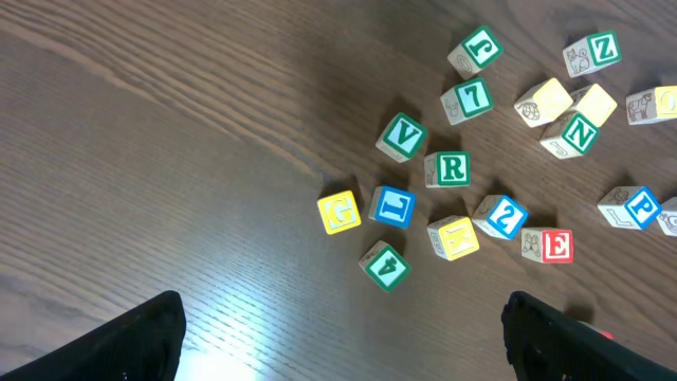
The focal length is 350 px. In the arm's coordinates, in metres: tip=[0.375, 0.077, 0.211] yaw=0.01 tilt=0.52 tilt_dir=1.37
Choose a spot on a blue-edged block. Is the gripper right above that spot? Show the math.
Blue-edged block: at (394, 201)
Going straight down, the gripper lands at: (310, 240)
Gap right in the image ≈ 0.068 m
Gap up in the image ≈ 0.035 m
Image right, in the arm's axes = (cos(yaw), sin(yaw)) = (cos(0.01), sin(0.01)) = (1.000, 0.010)
Image up, in the arm's axes = (-sin(yaw), cos(yaw)) = (-0.010, 1.000)
Move = gap right × image right + gap up × image up = 0.068 × (1.000, 0.010) + 0.035 × (-0.010, 1.000) = (0.068, 0.036) m
Goal = tip + move = (0.375, 0.077) + (0.068, 0.036) = (0.443, 0.113) m
Length of the move = √(0.068² + 0.036²) = 0.077 m
Lined up (within 0.02 m)? 0.077 ≥ 0.02, so no
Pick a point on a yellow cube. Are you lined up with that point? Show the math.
Yellow cube: at (340, 213)
Going straight down, the gripper lands at: (310, 240)
Gap right in the image ≈ 0.023 m
Gap up in the image ≈ 0.026 m
Image right, in the arm's axes = (cos(yaw), sin(yaw)) = (cos(0.01), sin(0.01)) = (1.000, 0.010)
Image up, in the arm's axes = (-sin(yaw), cos(yaw)) = (-0.010, 1.000)
Move = gap right × image right + gap up × image up = 0.023 × (1.000, 0.010) + 0.026 × (-0.010, 1.000) = (0.023, 0.026) m
Goal = tip + move = (0.375, 0.077) + (0.023, 0.026) = (0.398, 0.103) m
Length of the move = √(0.023² + 0.026²) = 0.035 m
Lined up (within 0.02 m)? 0.035 ≥ 0.02, so no
